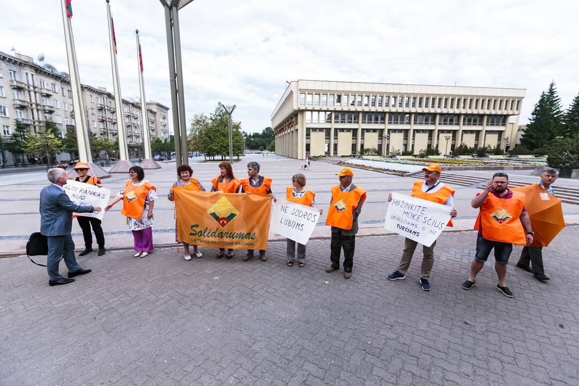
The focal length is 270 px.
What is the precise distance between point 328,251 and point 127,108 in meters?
83.2

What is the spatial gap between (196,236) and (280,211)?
181 centimetres

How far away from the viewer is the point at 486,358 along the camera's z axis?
2.93 meters

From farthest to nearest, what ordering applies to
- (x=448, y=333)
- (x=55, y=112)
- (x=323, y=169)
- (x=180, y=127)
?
1. (x=55, y=112)
2. (x=323, y=169)
3. (x=180, y=127)
4. (x=448, y=333)

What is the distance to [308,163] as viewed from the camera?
31000 millimetres

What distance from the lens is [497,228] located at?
3.92 meters

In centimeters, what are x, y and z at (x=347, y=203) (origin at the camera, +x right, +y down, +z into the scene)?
(98, 19, 450)

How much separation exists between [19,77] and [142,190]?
5491cm

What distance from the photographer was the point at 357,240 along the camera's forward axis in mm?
6660

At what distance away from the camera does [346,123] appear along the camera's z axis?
62.8 meters

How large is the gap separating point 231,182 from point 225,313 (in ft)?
8.57

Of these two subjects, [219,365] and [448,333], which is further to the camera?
[448,333]

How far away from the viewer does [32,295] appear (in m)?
4.11

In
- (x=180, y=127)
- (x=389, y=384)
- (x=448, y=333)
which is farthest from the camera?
(x=180, y=127)

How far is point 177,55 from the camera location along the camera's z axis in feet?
19.6

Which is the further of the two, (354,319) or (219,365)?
(354,319)

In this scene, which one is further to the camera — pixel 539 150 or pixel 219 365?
pixel 539 150

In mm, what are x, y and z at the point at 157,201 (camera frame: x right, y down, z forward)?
(-5493, 367, 11094)

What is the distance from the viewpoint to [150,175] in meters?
23.4

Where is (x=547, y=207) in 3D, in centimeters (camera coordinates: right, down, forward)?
(436, 25, 452)

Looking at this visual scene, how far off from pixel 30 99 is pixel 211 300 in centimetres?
5825

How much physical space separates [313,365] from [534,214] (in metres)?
4.60

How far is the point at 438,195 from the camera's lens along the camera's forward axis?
4.25 m
